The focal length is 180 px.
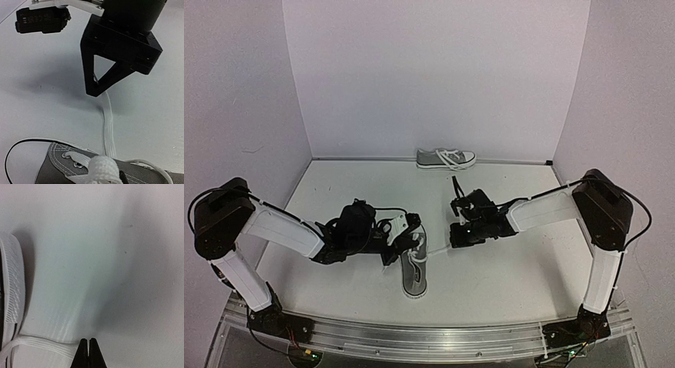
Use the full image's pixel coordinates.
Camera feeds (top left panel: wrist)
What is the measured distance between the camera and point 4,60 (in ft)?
1.180

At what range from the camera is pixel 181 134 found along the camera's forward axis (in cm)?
18.3

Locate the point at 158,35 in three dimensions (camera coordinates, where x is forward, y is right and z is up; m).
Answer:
(0.290, 0.118, 0.101)

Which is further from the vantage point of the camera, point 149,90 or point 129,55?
point 149,90

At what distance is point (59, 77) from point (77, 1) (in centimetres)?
15.1

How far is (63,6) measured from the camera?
0.159m

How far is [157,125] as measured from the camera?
198 millimetres

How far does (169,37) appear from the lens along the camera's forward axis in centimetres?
28.2

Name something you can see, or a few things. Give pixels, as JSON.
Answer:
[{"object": "lace", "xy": [107, 130]}]

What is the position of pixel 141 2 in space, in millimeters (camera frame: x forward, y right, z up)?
(132, 40, 75)

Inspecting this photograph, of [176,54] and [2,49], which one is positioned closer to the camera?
[176,54]

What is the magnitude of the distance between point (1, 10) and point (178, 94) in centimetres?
62.7

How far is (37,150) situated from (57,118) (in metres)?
0.074

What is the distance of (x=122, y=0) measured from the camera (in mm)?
136

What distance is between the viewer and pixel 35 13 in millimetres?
157

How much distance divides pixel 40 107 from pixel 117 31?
171mm

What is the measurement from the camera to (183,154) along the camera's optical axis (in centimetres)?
17.0

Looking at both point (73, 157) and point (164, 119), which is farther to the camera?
point (164, 119)
